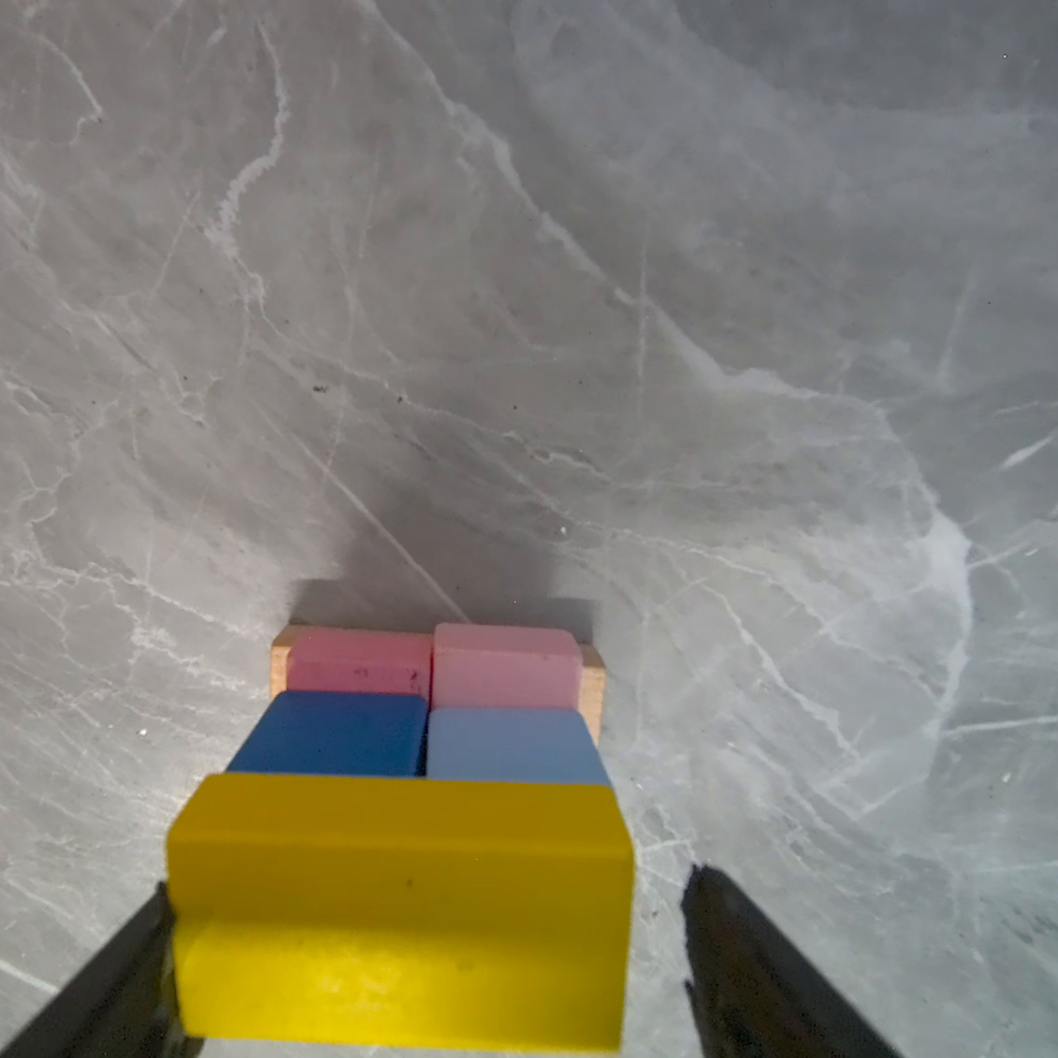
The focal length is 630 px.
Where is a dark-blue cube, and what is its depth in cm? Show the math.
Position in the image: (322, 734)
Endpoints: (252, 731), (423, 737)
Span in pixels = sqrt((423 - 252)^2 + (737 - 731)^2) = 171 px
Physical span ≈ 3.0 cm
Depth = focal length * physical span / span in pixels = 630 * 3.0 / 171 = 11.1 cm
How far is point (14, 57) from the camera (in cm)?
13.0
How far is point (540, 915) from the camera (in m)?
0.082
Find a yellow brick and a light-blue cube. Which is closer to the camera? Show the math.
Yellow brick: pixel (384, 909), depth ≈ 8.3 cm
Light-blue cube: pixel (497, 746), depth ≈ 11.0 cm
Compare the depths: 8.3 < 11.0
Closer to the camera: yellow brick
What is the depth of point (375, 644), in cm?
13.1
